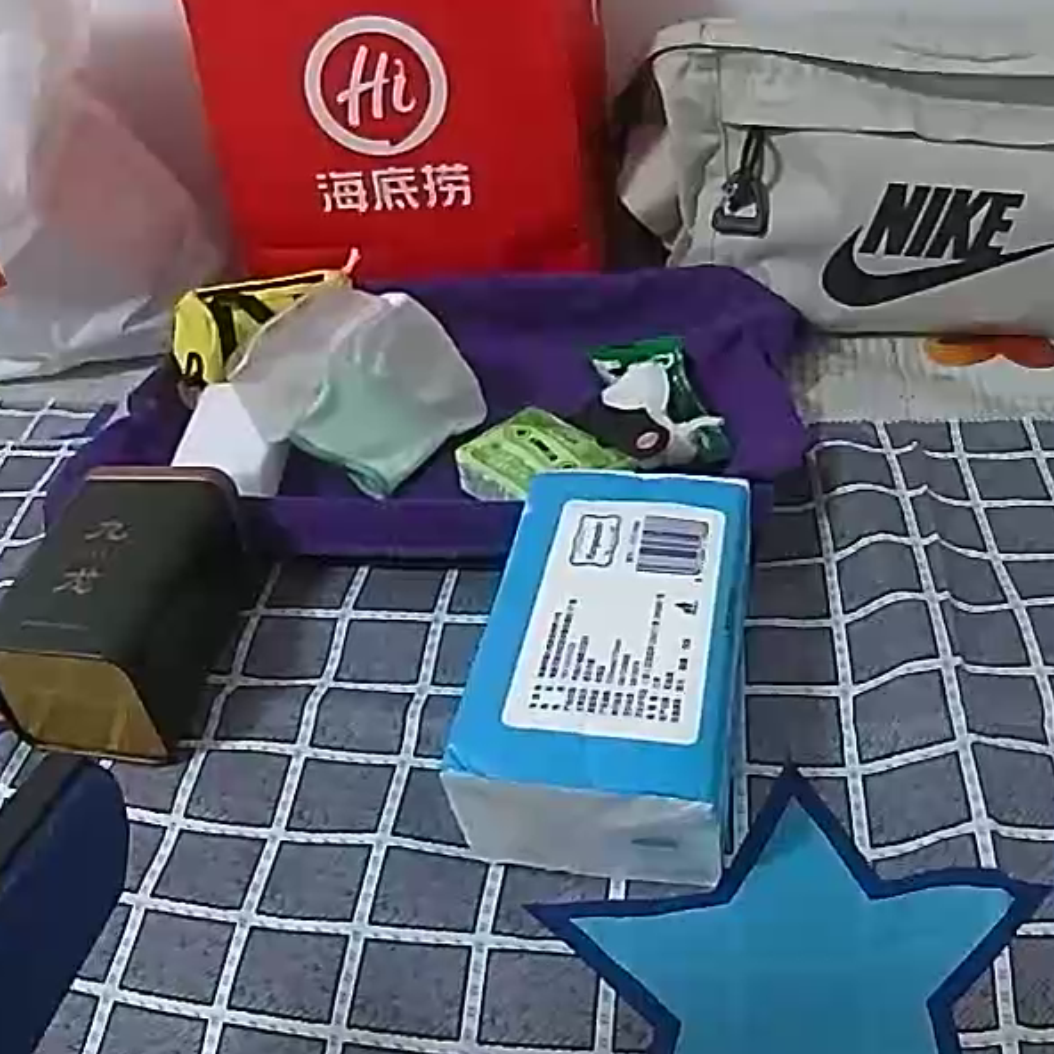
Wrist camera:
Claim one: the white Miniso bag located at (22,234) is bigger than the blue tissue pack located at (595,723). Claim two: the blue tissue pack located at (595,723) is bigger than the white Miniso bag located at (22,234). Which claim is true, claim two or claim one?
Claim one.
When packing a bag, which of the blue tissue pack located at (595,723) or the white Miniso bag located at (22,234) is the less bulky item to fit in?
The blue tissue pack.
